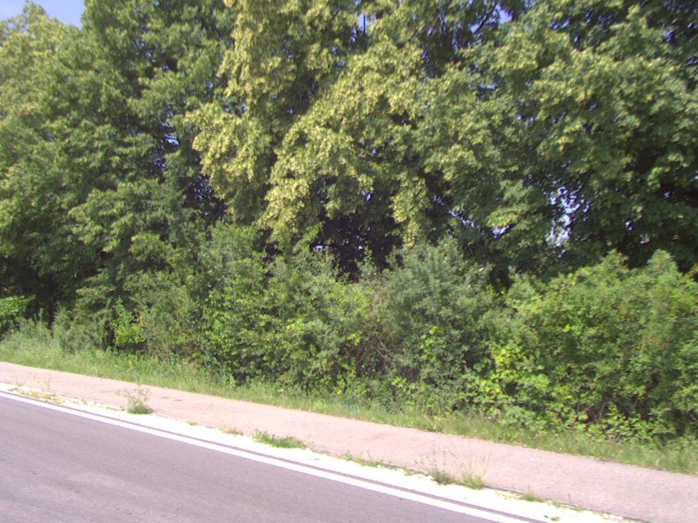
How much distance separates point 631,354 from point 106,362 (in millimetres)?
12792

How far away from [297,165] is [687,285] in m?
7.09

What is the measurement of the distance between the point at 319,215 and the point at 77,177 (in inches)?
428

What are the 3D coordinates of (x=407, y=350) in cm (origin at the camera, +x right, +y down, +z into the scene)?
(108, 164, 1145)

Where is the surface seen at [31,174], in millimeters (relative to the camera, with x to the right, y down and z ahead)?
(-11320, -3024, 20489)

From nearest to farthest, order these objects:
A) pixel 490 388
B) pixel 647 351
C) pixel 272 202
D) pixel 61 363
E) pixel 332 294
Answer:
pixel 647 351
pixel 490 388
pixel 332 294
pixel 272 202
pixel 61 363

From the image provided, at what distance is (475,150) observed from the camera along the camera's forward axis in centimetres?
1011

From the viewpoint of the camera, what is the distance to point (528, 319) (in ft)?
31.5

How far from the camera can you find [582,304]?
29.0 feet

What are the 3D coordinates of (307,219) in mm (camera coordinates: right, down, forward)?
(-881, -846, 12445)

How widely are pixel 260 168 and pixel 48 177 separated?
10472mm

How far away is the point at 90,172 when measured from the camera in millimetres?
19109

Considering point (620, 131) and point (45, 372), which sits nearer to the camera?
point (620, 131)

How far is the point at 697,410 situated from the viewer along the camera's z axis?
7947mm

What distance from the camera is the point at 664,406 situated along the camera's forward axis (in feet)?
27.4

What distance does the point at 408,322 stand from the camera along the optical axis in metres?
10.4

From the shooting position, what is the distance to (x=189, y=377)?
13.4m

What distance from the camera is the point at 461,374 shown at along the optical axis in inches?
386

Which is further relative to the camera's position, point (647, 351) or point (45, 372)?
point (45, 372)

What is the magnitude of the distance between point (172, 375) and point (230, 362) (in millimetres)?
2058

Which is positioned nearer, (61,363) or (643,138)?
(643,138)

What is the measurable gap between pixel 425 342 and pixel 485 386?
3.82ft

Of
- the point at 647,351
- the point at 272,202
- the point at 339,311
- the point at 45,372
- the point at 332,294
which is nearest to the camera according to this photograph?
the point at 647,351
